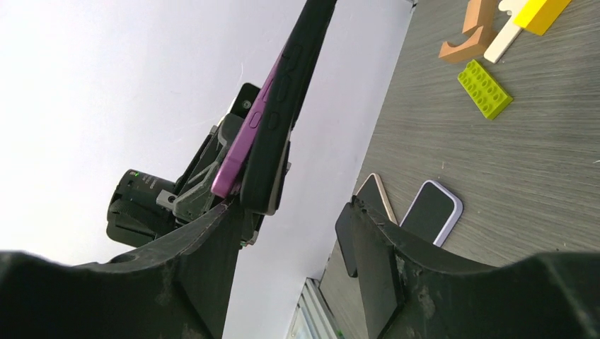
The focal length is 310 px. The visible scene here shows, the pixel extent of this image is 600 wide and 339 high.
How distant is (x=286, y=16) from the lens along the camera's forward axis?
651 millimetres

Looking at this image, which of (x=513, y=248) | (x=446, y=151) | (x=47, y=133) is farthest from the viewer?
(x=47, y=133)

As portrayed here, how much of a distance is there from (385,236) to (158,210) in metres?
0.250

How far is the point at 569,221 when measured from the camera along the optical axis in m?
0.256

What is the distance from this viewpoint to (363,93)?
718mm

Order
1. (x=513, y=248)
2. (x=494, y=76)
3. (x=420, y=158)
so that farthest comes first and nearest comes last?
(x=420, y=158) → (x=494, y=76) → (x=513, y=248)

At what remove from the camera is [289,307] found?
2.535 ft

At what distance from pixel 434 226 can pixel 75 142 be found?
67.0 cm

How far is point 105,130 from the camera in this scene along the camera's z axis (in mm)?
612

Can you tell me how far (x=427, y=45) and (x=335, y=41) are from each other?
0.705 feet

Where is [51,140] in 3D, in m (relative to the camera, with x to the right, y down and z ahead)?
(-0.492, -0.060, 0.594)

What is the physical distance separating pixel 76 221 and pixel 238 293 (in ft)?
1.256

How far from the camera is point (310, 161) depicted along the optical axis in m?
0.718

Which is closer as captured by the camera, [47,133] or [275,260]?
[47,133]

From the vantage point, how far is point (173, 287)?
7.0 centimetres

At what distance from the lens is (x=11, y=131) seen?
57.8 cm

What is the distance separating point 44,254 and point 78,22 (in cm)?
47.0

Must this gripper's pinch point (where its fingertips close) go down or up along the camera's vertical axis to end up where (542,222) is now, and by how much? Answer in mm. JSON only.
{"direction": "down", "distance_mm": 30}

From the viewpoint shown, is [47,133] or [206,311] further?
[47,133]

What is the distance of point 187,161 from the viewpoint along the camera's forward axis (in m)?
0.657

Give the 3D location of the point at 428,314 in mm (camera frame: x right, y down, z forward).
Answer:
(25, 29, 60)

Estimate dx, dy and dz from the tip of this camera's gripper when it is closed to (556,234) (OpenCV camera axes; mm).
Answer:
(224, 38, 113)

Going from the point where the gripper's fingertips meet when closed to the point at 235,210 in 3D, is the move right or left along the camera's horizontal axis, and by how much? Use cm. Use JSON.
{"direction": "left", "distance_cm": 2.6}

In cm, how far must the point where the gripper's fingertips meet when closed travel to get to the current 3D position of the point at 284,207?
57.9

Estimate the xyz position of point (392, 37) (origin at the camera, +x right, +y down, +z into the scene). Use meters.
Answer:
(0.211, -0.311, 0.710)

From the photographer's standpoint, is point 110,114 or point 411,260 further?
point 110,114

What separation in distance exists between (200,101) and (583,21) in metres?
0.597
